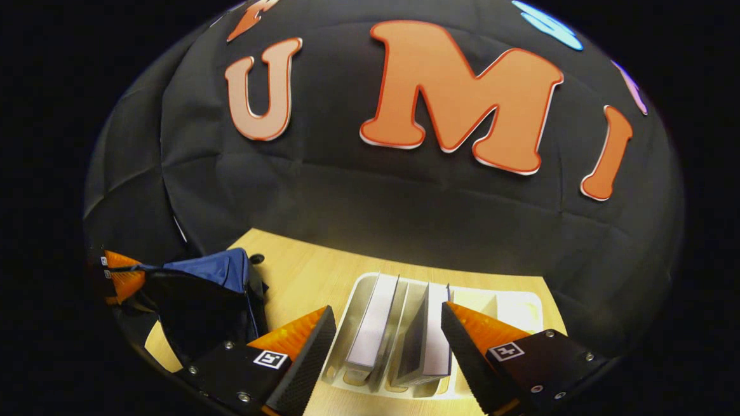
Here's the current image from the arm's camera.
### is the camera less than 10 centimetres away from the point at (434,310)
No

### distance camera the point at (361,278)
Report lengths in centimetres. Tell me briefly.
31.7 centimetres from the camera.

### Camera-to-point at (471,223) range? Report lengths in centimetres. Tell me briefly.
Looks like 43.9 centimetres.

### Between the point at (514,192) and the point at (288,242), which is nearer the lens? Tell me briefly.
It's the point at (514,192).

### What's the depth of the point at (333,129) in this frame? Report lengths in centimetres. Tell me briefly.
It's about 37.8 centimetres away.

